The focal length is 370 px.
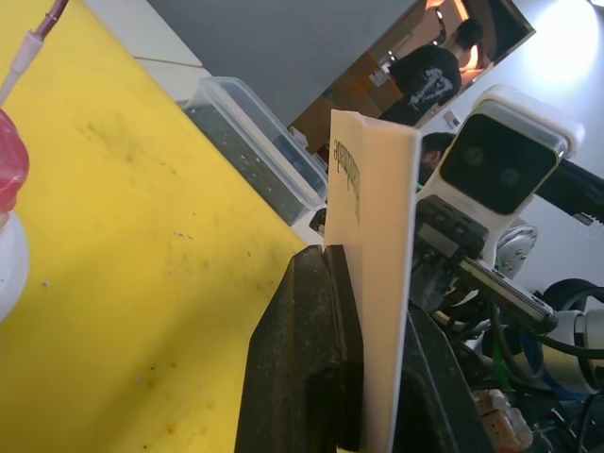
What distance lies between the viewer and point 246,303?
0.239 meters

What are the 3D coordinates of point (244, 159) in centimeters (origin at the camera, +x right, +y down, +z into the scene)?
(-5.9, -7.1, 38.4)

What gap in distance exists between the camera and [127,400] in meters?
0.145

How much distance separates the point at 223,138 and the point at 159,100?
0.244ft

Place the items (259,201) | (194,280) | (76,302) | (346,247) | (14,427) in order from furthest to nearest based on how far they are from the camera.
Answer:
(259,201) → (194,280) → (76,302) → (14,427) → (346,247)

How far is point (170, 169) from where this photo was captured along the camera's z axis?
26.6cm

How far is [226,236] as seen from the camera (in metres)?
0.268

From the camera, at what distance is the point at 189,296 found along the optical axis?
0.671ft

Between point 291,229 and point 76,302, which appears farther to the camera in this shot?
point 291,229

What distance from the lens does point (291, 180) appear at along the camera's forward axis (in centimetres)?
39.2

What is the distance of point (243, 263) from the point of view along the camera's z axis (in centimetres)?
26.2

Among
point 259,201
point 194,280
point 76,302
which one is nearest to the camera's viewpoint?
point 76,302

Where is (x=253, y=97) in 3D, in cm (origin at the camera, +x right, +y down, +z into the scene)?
(-5.6, -14.9, 42.6)

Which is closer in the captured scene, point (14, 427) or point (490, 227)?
point (14, 427)

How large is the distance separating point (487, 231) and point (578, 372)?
0.564ft

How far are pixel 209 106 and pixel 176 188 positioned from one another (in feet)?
0.489

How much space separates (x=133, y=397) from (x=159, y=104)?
0.807 feet

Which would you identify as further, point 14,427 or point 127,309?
point 127,309

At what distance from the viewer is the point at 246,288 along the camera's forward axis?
0.248m

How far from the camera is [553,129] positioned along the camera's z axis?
0.156 m

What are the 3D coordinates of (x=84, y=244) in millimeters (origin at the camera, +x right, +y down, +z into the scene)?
(-103, 8, 174)

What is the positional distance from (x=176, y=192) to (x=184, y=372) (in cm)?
12.7

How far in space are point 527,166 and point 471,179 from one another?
0.079ft
